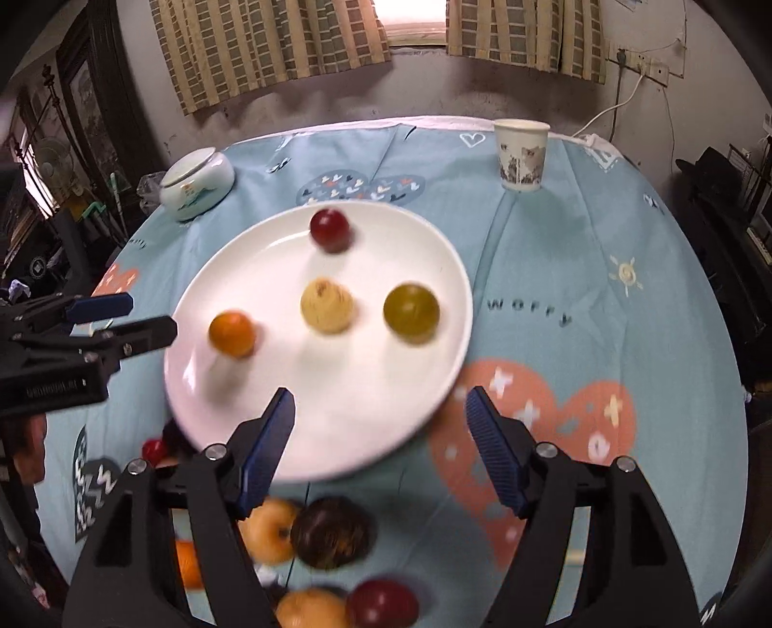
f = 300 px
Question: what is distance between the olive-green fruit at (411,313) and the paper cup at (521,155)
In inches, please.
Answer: My estimate is 9.5 inches.

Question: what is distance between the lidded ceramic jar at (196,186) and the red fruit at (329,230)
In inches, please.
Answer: My estimate is 11.1 inches.

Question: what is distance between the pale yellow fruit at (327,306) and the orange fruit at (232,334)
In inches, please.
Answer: My estimate is 3.0 inches.

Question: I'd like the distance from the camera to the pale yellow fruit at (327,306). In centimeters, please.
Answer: 20.3 centimeters.

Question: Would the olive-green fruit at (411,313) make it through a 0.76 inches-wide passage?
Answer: No

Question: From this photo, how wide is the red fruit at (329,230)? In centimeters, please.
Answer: Maybe 3.7 centimeters.

